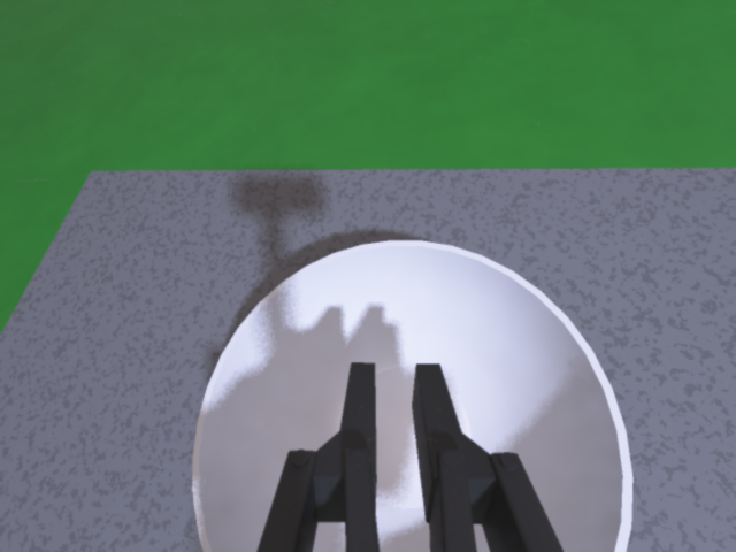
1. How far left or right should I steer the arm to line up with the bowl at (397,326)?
right by 7 millimetres
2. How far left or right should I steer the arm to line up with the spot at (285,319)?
left by 54 millimetres
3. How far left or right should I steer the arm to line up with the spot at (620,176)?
right by 154 millimetres
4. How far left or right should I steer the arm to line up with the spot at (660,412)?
right by 135 millimetres
